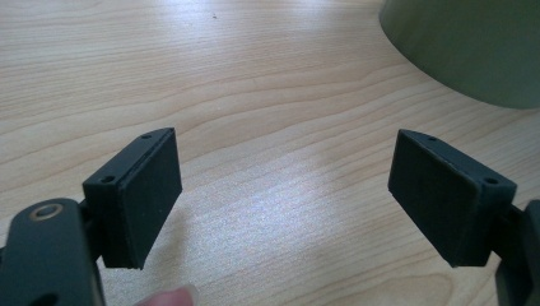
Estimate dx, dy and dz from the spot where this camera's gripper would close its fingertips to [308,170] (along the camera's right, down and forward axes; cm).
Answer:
(1.5, 1.4, 3.5)

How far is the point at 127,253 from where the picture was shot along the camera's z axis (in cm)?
6.9

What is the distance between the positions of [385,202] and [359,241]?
0.027 metres

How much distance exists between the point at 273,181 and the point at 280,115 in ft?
0.144

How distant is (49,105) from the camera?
137 millimetres

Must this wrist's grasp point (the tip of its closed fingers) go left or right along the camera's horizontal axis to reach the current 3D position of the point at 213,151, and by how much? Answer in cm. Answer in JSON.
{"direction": "left", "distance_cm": 3.3}

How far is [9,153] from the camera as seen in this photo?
0.396 feet

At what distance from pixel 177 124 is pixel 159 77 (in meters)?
0.037

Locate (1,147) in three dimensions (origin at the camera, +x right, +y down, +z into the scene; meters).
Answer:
(-0.119, -0.002, 0.122)

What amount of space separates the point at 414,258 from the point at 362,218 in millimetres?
28

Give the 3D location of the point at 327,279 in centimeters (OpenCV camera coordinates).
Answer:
(2.4, 5.3, 11.4)

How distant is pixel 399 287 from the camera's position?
0.386 feet

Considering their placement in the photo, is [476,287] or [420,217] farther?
[476,287]

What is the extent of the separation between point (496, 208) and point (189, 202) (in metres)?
0.107

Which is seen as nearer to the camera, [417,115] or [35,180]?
[35,180]

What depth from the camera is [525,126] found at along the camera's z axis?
0.195 m

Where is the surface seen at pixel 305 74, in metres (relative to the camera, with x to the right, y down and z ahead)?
(0.023, -0.052, 0.184)

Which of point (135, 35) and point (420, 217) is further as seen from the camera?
point (135, 35)

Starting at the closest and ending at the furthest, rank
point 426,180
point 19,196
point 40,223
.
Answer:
point 40,223, point 426,180, point 19,196

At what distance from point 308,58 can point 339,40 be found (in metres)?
0.039

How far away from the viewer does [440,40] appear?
7.59 inches

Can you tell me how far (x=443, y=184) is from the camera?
0.078m

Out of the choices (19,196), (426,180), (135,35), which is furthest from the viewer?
(135,35)

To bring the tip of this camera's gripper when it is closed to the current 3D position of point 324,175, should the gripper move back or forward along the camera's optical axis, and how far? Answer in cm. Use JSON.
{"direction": "forward", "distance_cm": 3.5}

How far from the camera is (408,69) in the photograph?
0.209m

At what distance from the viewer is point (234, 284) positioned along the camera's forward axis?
107 mm

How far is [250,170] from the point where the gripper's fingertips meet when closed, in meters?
0.035
